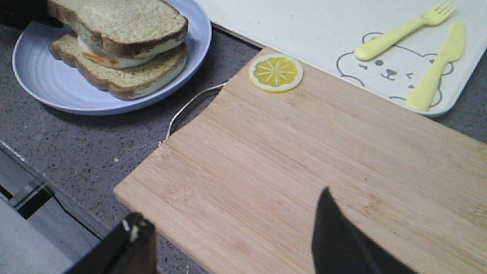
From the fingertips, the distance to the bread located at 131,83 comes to thirty-four centimetres.
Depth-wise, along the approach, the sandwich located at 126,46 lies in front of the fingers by thirty-one centimetres.
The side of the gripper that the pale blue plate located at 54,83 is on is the left.
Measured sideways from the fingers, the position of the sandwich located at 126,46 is ten centimetres to the left.
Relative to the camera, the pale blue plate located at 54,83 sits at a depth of forty-six centimetres.
